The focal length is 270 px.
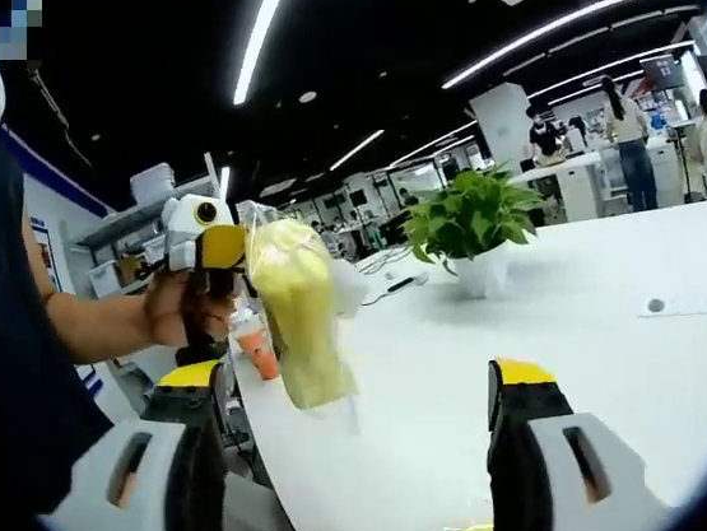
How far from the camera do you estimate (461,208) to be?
22.23 inches

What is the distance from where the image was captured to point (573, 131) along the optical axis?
3102 mm

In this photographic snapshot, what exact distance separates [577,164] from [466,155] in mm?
3348

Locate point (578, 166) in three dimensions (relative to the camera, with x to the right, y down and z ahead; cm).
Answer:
(235.4, -98.5, 191.2)

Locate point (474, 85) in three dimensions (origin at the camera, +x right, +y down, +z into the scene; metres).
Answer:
(2.291, -3.345, 3.846)

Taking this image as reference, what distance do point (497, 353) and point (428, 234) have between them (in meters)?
0.32

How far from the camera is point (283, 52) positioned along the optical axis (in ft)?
6.50

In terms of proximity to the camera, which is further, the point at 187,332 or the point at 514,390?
the point at 187,332

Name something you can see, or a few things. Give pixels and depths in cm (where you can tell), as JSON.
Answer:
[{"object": "white table", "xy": [609, 327]}, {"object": "orange cup", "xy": [259, 350], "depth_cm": 65.4}, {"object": "potted plant", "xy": [475, 222], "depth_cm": 52.7}]

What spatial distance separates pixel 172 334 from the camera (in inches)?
9.16

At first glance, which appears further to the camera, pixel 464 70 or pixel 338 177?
pixel 338 177

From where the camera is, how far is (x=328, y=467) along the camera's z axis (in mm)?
319

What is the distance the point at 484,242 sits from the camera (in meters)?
0.58

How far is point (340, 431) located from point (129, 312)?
1.214 ft

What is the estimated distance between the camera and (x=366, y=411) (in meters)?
0.43

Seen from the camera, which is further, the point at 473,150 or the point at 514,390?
the point at 473,150

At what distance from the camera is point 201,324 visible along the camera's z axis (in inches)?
9.22

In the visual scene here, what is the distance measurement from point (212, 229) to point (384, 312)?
2.474 ft
